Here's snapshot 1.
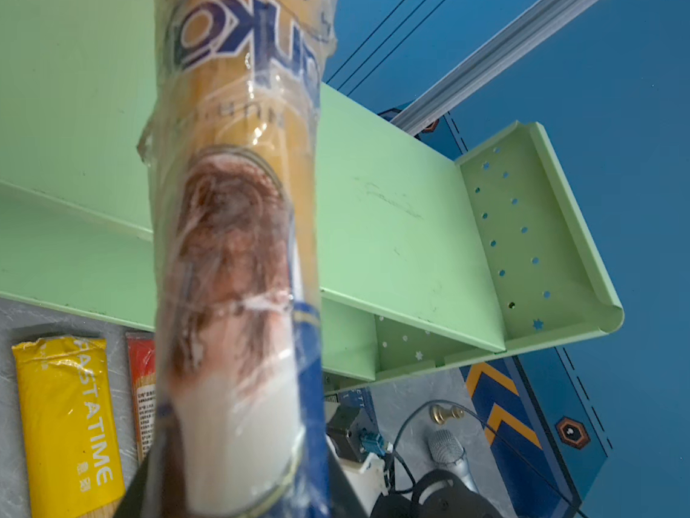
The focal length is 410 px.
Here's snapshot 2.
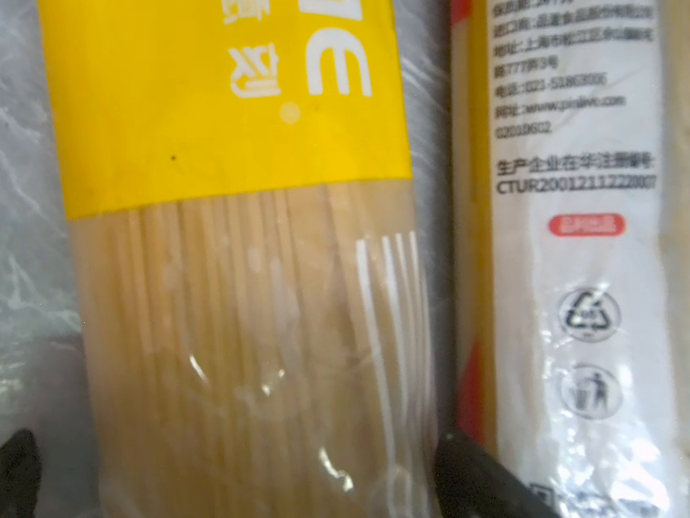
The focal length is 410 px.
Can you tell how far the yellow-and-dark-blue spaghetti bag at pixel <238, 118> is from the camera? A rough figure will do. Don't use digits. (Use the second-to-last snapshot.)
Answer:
Seven centimetres
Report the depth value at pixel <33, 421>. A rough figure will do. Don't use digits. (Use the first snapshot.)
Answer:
Thirty-two centimetres
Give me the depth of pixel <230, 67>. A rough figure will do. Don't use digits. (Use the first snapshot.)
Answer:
Eight centimetres
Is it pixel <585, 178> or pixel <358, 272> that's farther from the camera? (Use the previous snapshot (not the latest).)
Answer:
Pixel <585, 178>
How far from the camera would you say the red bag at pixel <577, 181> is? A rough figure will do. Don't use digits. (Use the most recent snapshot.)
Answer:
Ten centimetres
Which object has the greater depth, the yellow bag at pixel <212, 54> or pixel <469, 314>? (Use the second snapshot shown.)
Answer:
Pixel <469, 314>
